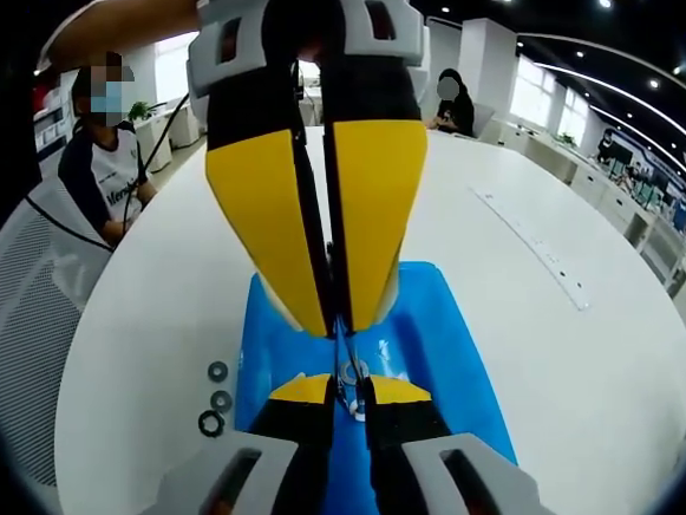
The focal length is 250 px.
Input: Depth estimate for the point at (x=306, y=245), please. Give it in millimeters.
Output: 51 millimeters.
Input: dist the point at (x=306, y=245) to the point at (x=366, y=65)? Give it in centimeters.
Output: 4.7 centimeters.
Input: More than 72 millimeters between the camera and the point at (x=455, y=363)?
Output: Yep.
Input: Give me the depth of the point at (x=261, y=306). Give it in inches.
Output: 5.6 inches.
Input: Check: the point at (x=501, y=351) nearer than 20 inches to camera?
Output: Yep.
